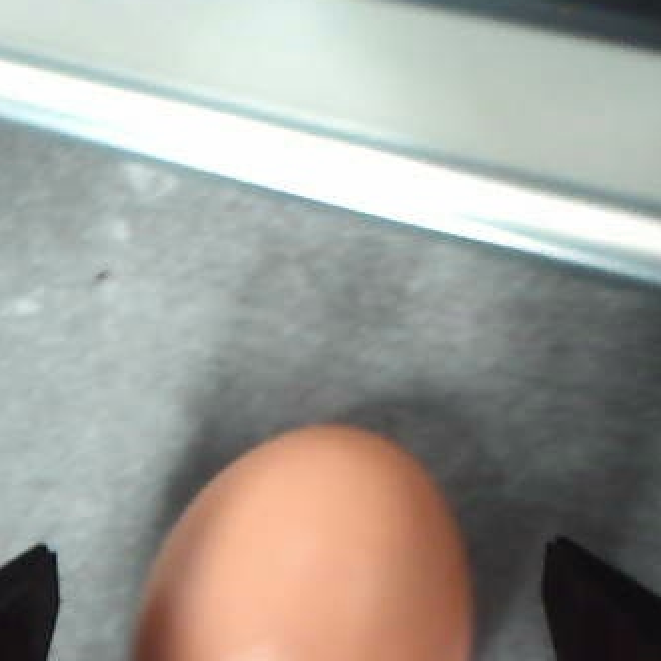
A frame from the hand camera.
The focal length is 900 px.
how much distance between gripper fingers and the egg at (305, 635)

The gap is 17 millimetres.

